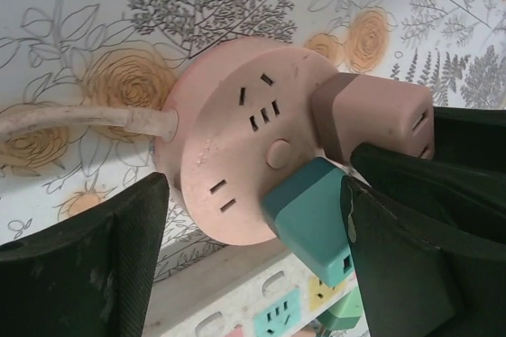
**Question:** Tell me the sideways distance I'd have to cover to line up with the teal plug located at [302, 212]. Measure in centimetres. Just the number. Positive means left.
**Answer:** -2.2

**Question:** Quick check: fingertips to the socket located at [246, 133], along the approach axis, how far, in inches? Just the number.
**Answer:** 0.7

